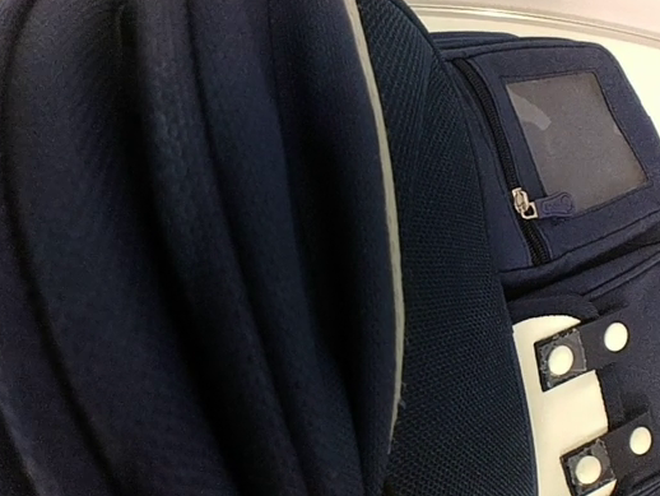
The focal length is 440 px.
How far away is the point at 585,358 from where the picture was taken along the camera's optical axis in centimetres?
19.0

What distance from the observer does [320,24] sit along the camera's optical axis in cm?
7.8

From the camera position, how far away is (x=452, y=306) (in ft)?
0.421

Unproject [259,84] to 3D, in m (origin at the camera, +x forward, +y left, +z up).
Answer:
(0.067, 0.012, 0.026)

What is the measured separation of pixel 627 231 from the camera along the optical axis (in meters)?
0.218

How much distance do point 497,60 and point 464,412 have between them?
0.251m

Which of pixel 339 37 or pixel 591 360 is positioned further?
pixel 591 360

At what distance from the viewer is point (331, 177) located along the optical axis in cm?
7.6

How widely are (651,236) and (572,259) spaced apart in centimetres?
6.1

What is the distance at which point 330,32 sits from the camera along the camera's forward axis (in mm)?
78

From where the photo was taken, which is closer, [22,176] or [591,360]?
[22,176]

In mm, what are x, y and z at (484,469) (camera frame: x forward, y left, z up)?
(119, -48, -69)

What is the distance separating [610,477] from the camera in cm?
16.9

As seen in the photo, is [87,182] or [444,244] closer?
[87,182]

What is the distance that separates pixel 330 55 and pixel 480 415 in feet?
0.361

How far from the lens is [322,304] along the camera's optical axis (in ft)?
0.237

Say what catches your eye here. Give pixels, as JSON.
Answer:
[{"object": "small window pocket", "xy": [575, 131]}]
